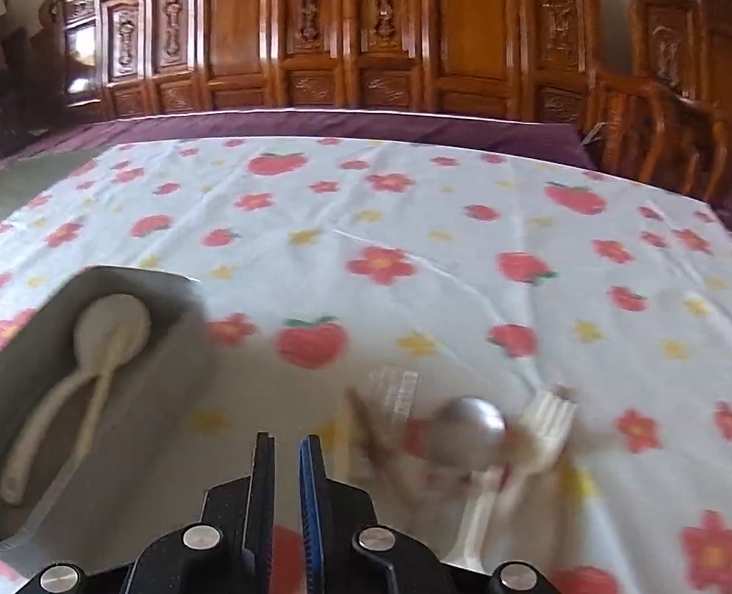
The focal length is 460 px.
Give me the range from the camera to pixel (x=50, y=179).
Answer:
0.638 m.
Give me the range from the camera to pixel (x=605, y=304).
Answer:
0.347 m.
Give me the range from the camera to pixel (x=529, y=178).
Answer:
0.541 m.
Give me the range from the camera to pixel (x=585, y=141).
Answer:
0.984 m.
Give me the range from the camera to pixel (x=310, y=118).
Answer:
1.129 m.
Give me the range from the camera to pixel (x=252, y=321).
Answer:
0.327 m.
